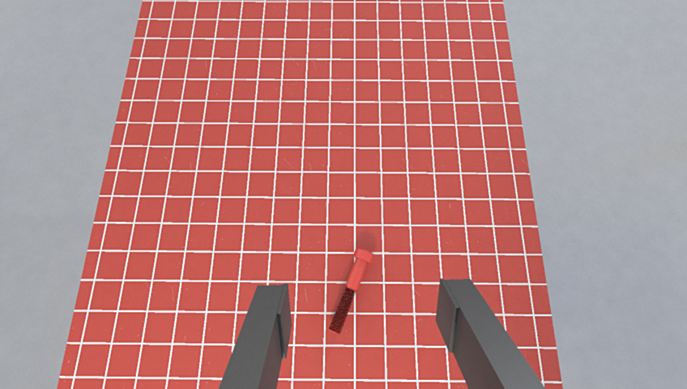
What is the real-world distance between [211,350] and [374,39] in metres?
0.47

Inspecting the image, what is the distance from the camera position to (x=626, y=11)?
1594 millimetres

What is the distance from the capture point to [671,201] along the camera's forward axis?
52.53 inches

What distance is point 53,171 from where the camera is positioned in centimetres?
137.4

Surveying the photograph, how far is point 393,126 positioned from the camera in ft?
1.39

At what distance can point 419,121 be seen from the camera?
42.6 centimetres

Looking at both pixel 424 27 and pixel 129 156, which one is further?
pixel 424 27

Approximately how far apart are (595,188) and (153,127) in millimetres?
1661

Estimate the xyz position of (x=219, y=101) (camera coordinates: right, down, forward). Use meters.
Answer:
(-0.176, -0.132, 0.435)

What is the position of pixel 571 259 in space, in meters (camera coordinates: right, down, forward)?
(0.948, 0.271, 1.271)

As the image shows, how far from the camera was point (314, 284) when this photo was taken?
37.1 cm

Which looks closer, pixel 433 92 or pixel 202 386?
pixel 202 386

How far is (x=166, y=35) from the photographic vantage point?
0.46m

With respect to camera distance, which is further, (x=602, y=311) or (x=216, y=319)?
(x=602, y=311)

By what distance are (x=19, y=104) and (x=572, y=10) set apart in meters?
2.80

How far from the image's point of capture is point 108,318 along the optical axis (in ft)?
1.19

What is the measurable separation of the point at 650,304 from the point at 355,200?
153.2 cm
